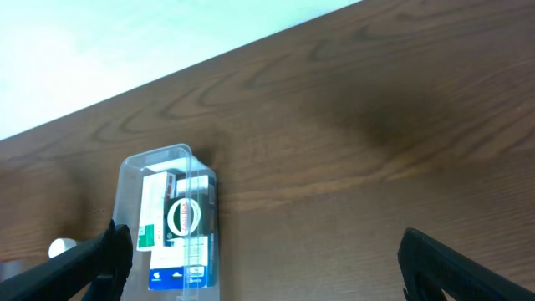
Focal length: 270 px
Q1. the container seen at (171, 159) less than 220 mm from the end effector fingertips
Return JSON.
A1. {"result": false}

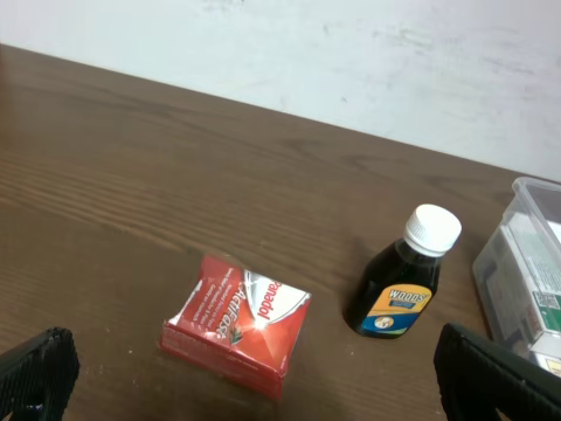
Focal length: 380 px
Q2. the small dark bottle less than 81 mm from the end effector fingertips
Return JSON.
A2. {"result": false}

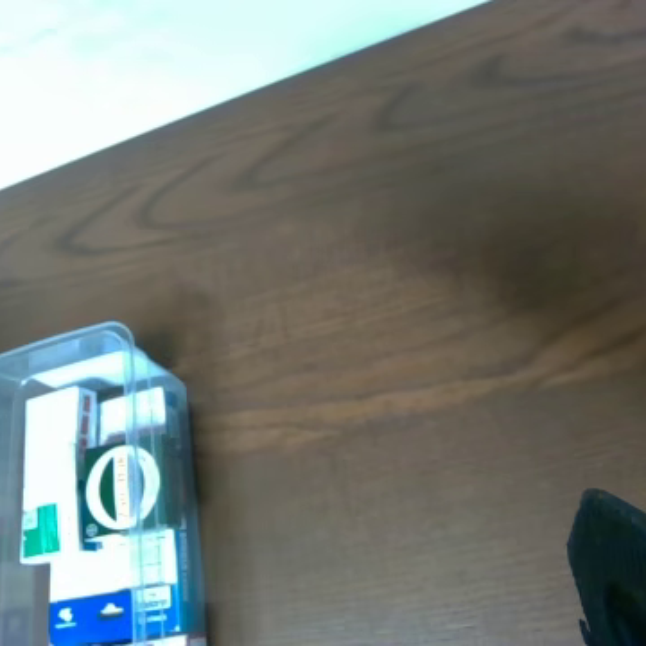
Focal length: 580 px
Q3. the container seen at (133, 442) less than 800 mm from the end effector fingertips
Return JSON.
A3. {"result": true}

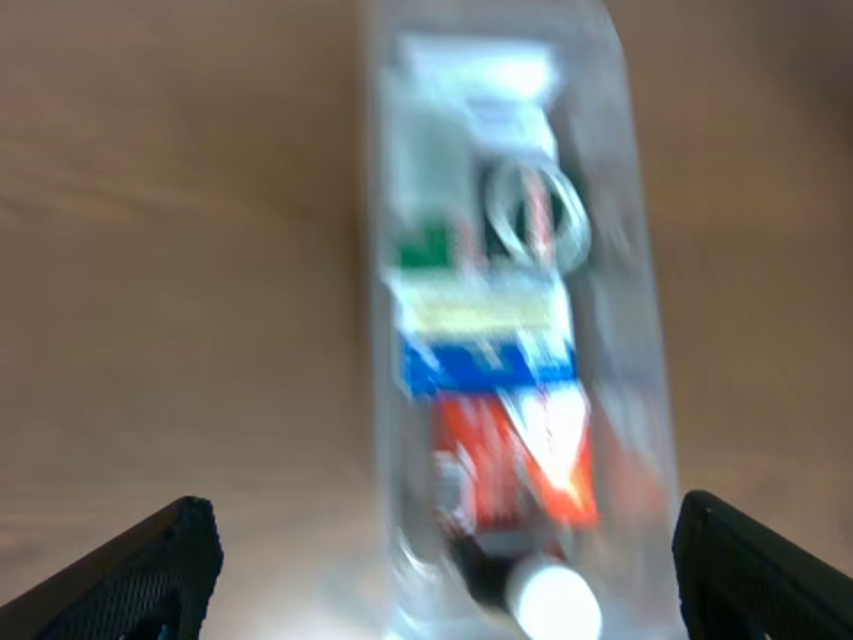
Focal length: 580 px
Q4. the container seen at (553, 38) less than 180 mm from the end effector fingertips
Return JSON.
A4. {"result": false}

